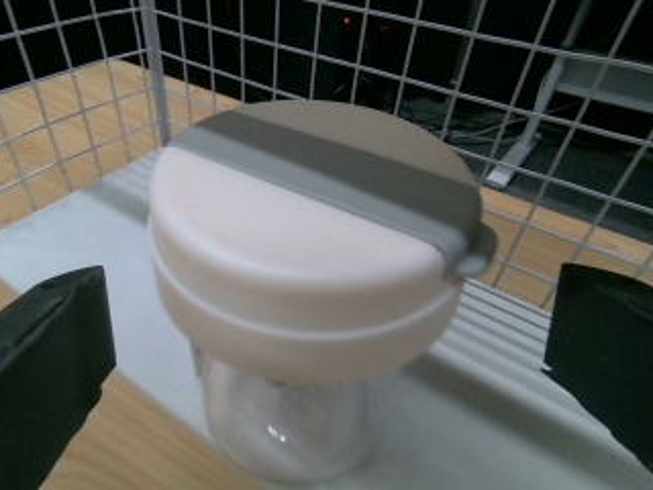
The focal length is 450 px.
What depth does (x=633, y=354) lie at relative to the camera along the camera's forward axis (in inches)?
2.78

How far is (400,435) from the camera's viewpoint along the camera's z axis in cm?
17.9

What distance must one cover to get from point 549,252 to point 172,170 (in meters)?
0.271

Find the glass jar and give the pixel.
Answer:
[307,276]

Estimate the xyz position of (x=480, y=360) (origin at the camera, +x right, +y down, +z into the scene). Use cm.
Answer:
(7.1, 5.3, 21.1)

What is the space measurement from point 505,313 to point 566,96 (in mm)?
1868

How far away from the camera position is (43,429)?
60 mm

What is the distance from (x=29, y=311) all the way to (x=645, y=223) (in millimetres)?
1808

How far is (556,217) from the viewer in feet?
1.087

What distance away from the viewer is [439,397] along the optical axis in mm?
194

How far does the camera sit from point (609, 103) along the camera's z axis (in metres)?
1.784

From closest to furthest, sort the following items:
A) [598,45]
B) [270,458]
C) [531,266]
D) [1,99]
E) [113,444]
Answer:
[270,458] → [113,444] → [531,266] → [1,99] → [598,45]

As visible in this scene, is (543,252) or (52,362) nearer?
(52,362)

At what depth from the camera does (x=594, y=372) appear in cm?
7.7

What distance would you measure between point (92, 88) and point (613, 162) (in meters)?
1.960

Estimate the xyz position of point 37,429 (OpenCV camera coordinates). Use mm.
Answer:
(-40, 26, 58)

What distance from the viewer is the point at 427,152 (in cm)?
11.4

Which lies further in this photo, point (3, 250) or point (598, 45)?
point (598, 45)
